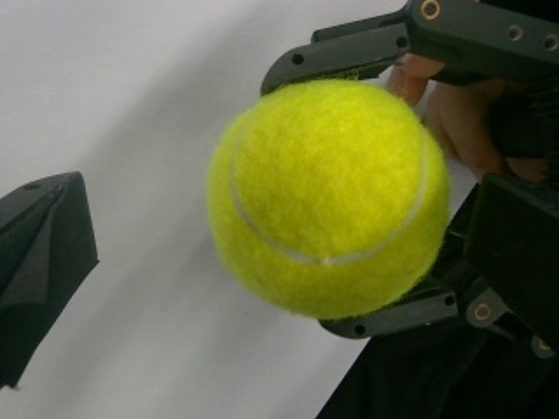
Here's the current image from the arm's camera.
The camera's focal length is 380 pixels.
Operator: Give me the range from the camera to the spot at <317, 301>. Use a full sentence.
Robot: The camera sees the spot at <317, 301> at a depth of 9.3 cm.
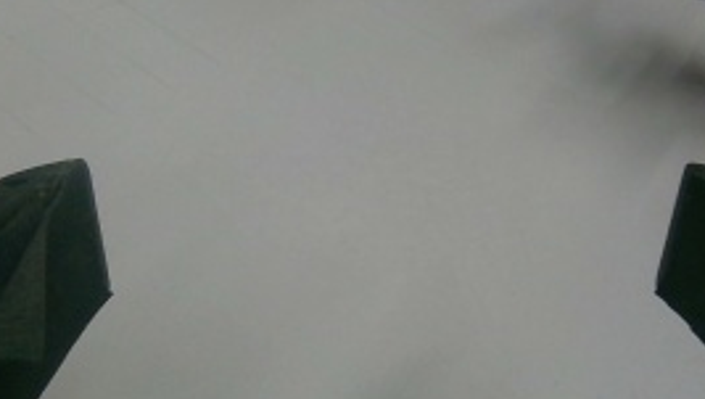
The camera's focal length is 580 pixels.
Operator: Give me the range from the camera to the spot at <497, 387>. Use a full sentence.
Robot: The camera sees the spot at <497, 387> at a depth of 19.4 cm.
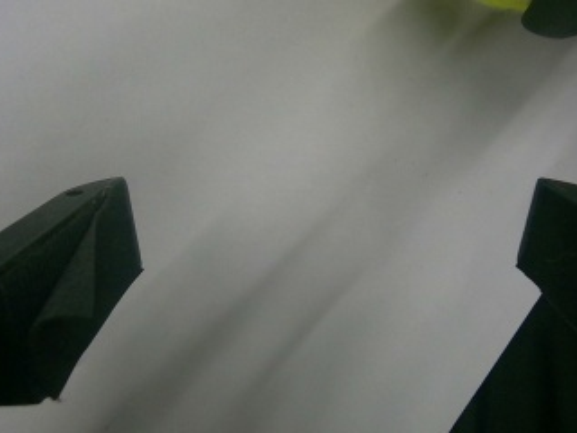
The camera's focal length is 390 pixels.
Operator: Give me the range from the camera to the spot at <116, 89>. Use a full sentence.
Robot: The camera sees the spot at <116, 89> at a depth of 12.7 cm.
